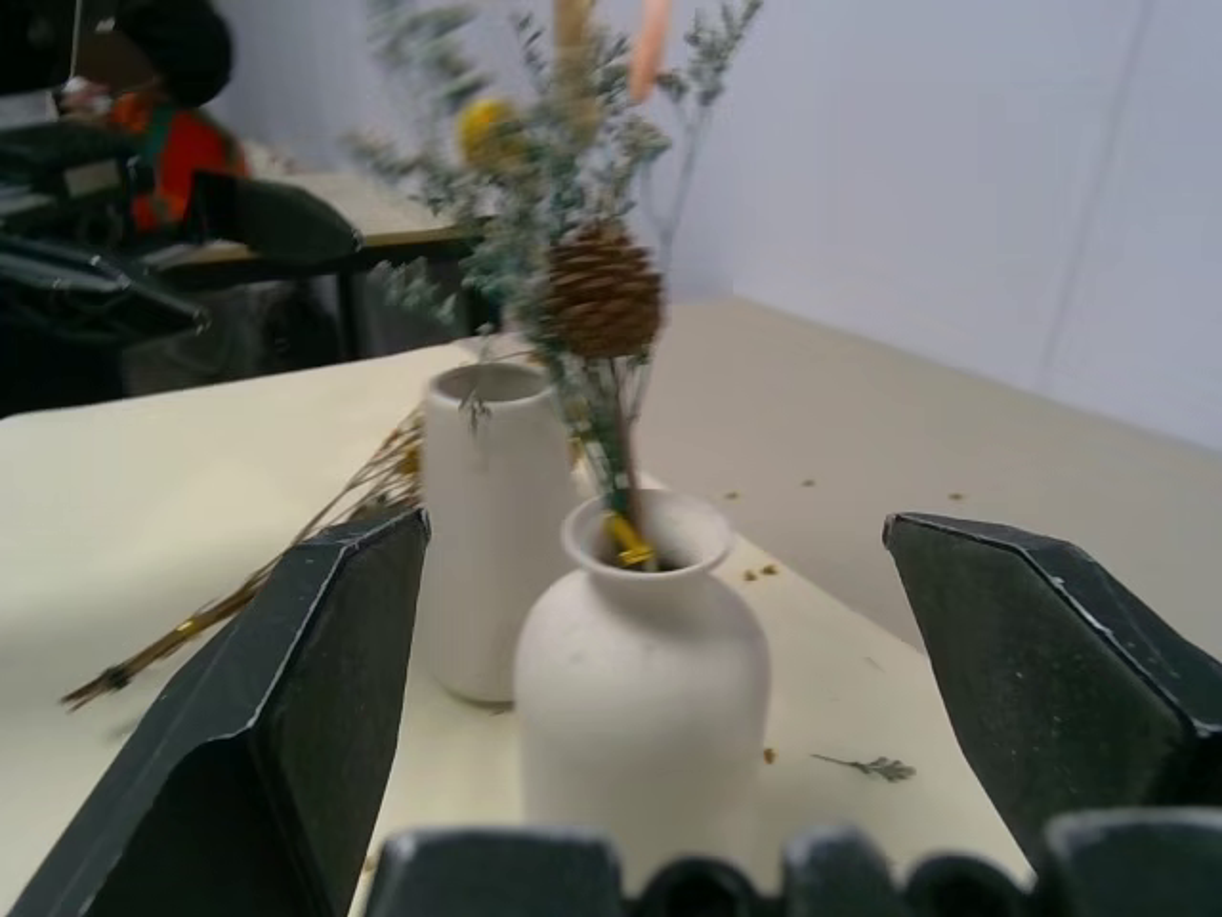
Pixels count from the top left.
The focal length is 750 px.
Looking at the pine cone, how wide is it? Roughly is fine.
roughly 3 cm
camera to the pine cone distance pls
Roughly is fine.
roughly 20 cm
